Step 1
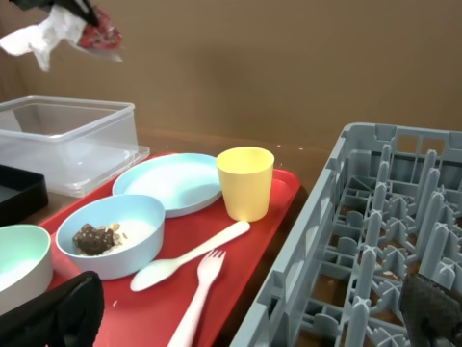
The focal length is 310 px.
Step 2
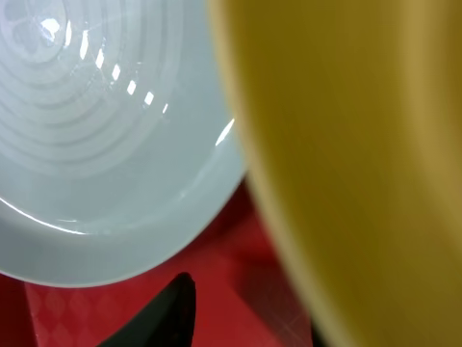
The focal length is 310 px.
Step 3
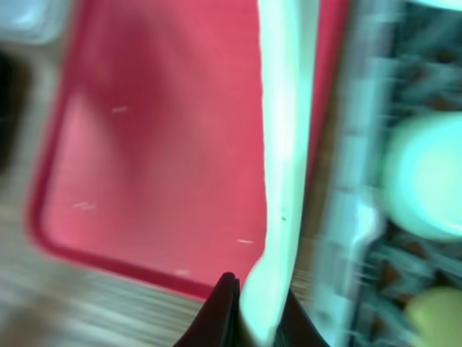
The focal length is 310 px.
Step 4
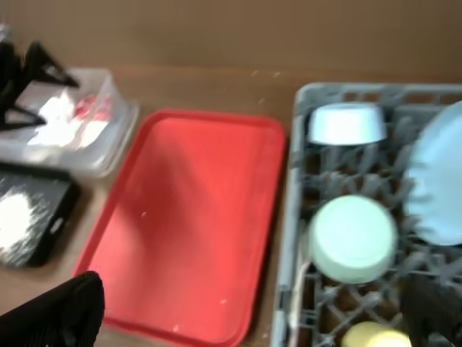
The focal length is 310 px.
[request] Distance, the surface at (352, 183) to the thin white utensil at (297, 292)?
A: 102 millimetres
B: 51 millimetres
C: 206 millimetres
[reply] C
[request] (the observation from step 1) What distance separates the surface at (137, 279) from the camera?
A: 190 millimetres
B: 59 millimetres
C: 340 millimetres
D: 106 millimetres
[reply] C
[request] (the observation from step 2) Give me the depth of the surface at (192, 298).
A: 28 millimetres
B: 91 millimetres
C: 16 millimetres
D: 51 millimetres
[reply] B
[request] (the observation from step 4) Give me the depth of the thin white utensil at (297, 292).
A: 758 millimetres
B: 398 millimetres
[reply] B
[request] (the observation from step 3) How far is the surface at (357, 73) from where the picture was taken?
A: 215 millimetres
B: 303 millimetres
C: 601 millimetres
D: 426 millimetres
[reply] B
